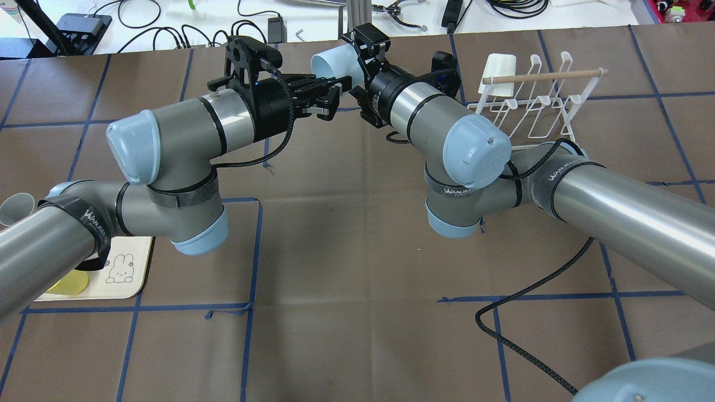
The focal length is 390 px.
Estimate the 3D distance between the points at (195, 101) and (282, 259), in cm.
44.6
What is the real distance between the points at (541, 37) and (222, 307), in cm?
104.1
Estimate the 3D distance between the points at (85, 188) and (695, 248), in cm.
64.0
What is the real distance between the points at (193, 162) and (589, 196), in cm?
44.2
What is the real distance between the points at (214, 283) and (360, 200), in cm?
35.9
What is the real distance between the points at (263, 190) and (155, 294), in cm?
31.4
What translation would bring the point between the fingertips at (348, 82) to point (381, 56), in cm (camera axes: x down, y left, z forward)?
-1.9, -4.9, -5.8
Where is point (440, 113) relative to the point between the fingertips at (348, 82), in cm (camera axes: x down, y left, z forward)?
8.2, -11.3, -14.8
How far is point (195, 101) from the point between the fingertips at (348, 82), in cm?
24.0
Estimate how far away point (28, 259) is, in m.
0.38
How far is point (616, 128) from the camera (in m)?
0.92
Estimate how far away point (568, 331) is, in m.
0.74
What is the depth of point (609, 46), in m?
1.03
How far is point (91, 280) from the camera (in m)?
0.83
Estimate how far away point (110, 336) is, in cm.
78.6
